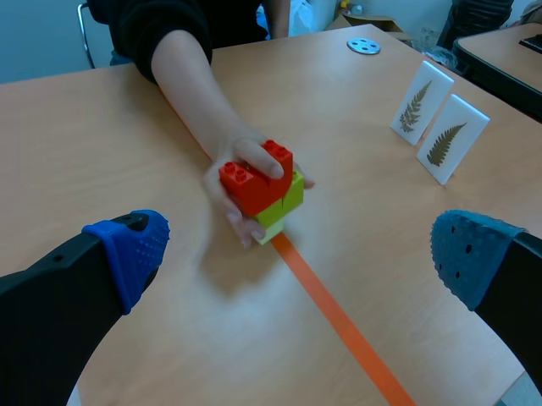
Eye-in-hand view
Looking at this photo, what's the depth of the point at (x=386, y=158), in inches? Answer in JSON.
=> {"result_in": 19.2}
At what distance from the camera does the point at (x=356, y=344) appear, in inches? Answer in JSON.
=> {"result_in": 12.3}
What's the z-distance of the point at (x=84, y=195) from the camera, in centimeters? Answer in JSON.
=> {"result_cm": 38.3}
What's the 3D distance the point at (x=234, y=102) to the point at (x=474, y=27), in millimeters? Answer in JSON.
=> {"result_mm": 1782}
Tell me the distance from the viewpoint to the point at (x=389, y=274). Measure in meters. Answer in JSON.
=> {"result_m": 0.365}
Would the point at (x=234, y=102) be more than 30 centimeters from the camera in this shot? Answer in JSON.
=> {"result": true}
